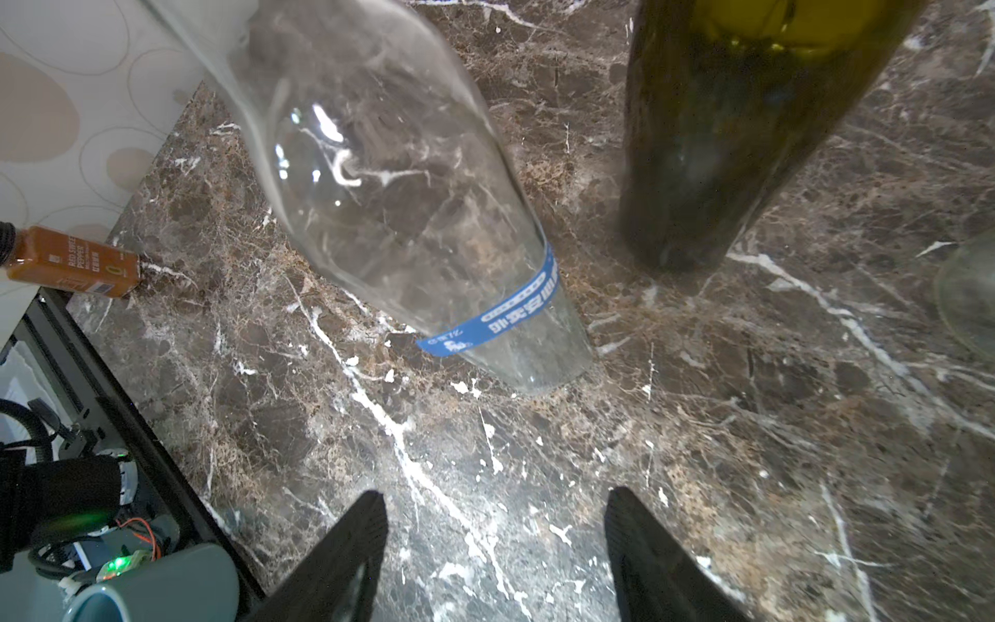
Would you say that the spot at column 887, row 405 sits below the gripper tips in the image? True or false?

false

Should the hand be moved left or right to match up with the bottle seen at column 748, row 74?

right

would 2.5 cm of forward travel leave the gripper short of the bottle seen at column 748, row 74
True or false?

true

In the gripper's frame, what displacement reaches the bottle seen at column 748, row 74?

right by 6.6 cm; up by 9.9 cm; forward by 4.7 cm

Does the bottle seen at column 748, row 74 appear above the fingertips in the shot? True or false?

true

